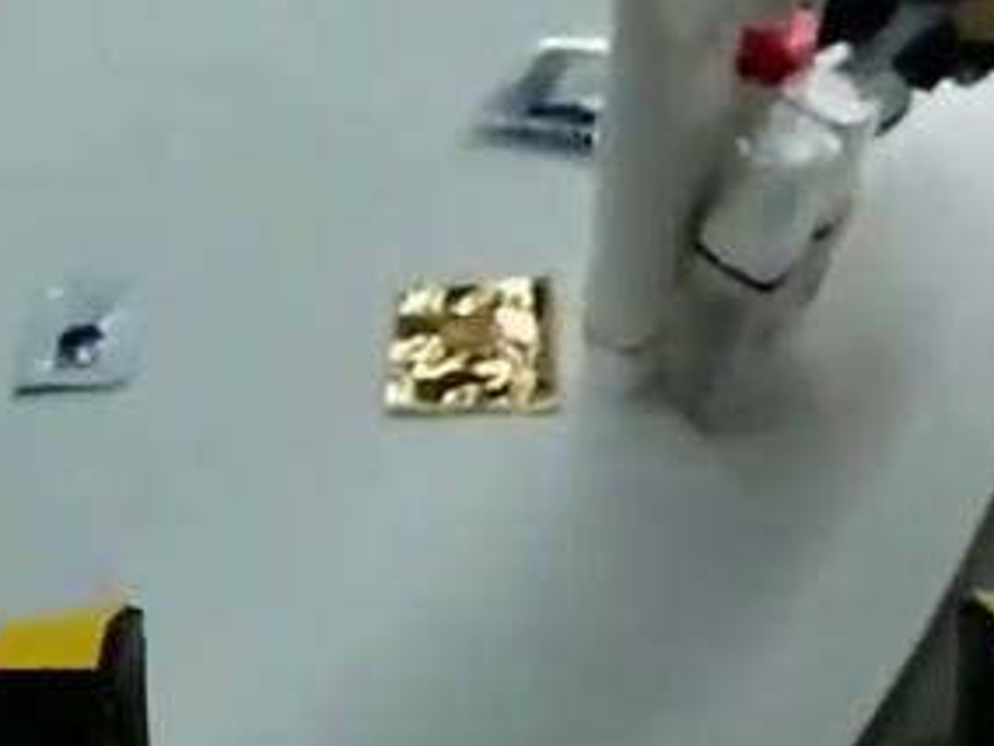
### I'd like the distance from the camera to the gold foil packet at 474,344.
The gold foil packet at 474,344 sits about 286 millimetres away.

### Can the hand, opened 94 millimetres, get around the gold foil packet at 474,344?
yes

